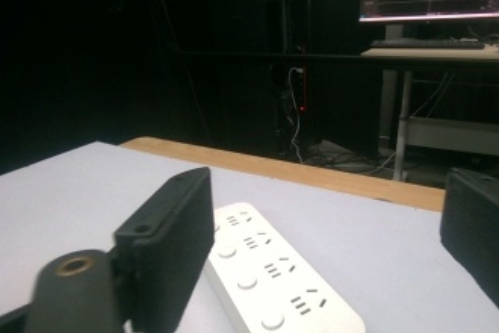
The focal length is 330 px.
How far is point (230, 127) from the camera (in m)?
1.751
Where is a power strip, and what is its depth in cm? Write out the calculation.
Pixel: (277, 286)
Edge pixels: (236, 329), (305, 262)
Apparent span = √((305 - 236)² + (329 - 262)²) = 96 px
True span ≈ 7.3 cm
Depth = focal length · true span / apparent span = 330 · 7.3 / 96 = 25.1 cm
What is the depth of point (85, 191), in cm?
45.7
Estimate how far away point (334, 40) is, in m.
2.002
